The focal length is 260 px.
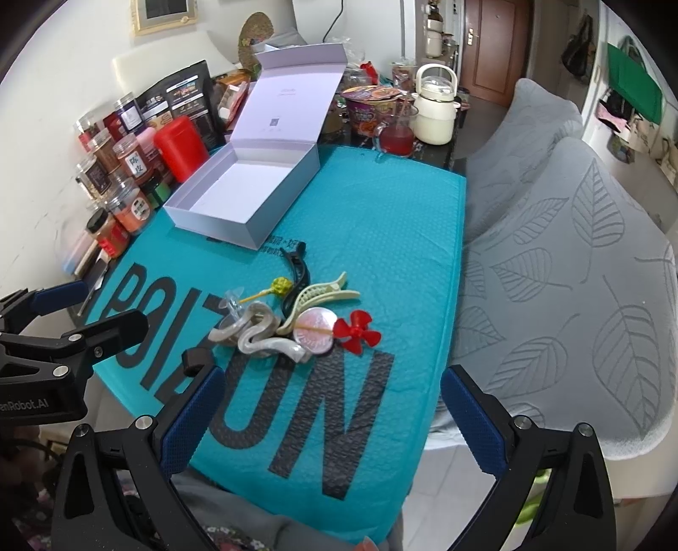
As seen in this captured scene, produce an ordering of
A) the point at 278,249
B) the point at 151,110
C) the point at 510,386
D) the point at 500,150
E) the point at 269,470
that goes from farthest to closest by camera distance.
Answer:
the point at 500,150 → the point at 151,110 → the point at 278,249 → the point at 510,386 → the point at 269,470

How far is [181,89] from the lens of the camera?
0.409 meters

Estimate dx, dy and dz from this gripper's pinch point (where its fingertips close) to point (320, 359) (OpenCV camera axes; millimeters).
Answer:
(-16, 43, 161)

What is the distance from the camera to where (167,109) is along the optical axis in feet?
1.418

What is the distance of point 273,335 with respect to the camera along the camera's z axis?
0.296 m

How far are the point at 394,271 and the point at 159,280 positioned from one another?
1.256ft

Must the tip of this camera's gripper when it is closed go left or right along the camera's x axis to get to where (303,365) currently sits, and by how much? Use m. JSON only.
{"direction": "left", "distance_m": 0.036}

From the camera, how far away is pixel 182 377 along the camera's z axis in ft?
0.942

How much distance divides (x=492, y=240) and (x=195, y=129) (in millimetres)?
717

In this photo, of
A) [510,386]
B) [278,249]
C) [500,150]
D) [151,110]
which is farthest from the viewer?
[500,150]

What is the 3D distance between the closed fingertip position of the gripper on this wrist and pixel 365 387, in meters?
0.159

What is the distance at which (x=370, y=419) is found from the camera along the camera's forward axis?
24.8 centimetres

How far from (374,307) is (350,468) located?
7.44 inches

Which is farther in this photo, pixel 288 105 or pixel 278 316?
pixel 288 105

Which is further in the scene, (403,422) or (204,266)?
(204,266)

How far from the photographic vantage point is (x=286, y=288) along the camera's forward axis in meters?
0.320

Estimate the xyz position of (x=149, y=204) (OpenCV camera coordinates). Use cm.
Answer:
(-41.2, -18.9, 45.7)

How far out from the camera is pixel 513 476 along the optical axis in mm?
43

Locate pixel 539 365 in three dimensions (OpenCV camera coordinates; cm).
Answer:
(25.8, 9.5, 24.2)

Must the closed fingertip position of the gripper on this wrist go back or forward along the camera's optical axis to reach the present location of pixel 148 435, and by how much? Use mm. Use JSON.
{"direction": "back", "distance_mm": 73}

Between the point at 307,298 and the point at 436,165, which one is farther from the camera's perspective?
the point at 436,165

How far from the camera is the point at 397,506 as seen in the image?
187mm

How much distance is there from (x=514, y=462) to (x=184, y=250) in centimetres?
48.9

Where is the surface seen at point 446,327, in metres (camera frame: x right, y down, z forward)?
(0.133, 0.045, 0.286)

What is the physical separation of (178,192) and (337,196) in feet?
1.015

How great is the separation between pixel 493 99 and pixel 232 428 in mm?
4212

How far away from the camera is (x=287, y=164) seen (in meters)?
0.489
